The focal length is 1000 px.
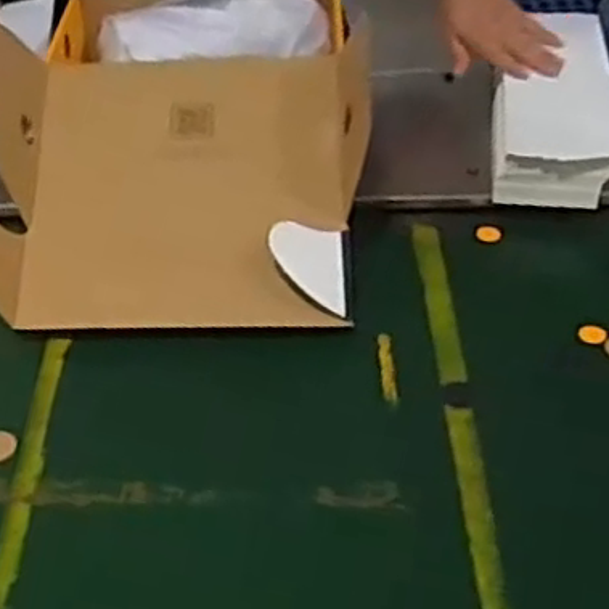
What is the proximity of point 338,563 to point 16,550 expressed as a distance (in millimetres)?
255

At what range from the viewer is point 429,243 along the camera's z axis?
1021 millimetres

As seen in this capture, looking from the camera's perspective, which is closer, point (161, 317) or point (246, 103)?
point (161, 317)

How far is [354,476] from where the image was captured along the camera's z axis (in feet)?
2.678

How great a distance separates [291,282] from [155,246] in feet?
0.448

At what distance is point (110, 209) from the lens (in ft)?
3.135

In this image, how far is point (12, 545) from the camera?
73.2cm

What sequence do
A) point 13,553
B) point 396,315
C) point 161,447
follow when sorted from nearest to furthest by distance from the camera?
1. point 13,553
2. point 161,447
3. point 396,315

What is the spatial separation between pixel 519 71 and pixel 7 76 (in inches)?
21.13

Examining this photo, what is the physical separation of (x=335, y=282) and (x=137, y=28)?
457 millimetres

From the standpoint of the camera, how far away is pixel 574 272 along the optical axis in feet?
3.244

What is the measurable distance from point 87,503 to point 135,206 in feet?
1.038

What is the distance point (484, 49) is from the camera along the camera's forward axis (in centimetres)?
112.9

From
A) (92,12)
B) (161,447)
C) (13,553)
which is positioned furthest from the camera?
(92,12)

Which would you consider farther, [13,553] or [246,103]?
[246,103]

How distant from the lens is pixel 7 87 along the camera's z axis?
1.003m

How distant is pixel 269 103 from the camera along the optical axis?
3.311ft

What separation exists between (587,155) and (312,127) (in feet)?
0.847

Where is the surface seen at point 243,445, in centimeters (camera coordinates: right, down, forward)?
(-5.2, 12.1, 85.0)

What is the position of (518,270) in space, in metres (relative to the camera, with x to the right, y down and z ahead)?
(0.206, -0.032, 0.994)

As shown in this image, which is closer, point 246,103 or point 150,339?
point 150,339

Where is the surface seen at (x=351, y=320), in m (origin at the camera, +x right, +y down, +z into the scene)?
(0.041, 0.015, 0.908)

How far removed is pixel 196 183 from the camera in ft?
3.182
